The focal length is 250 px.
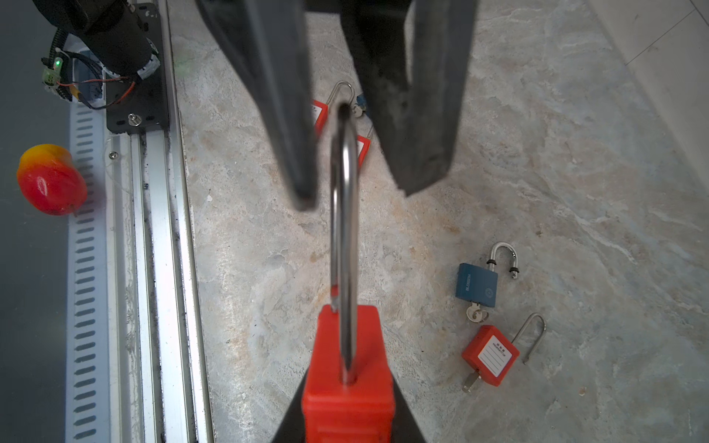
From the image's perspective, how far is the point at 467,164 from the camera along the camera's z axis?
350 millimetres

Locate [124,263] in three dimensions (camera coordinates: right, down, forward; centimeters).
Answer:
(-24.8, 2.5, 28.6)

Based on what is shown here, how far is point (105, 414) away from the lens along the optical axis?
249 millimetres

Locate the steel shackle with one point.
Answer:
[343,230]

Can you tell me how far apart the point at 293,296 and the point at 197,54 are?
0.362 m

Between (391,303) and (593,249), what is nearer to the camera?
(391,303)

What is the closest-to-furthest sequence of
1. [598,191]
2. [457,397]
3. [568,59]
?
[457,397] → [598,191] → [568,59]

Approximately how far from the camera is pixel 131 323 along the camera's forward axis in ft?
0.883

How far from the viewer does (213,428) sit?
0.840ft

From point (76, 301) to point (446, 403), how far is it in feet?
1.381

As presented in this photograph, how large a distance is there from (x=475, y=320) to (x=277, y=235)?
256mm

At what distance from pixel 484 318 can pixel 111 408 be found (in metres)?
0.412

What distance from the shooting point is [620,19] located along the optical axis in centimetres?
44.3

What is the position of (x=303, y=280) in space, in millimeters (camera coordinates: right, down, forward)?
(-46, 47, 297)

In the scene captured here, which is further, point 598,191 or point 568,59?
point 568,59

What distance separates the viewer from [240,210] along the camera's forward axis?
12.35 inches

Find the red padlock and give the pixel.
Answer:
(347,375)

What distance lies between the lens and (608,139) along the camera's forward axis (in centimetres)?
37.8

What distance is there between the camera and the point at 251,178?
1.066 feet

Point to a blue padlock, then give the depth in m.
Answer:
[476, 285], 0.292 m
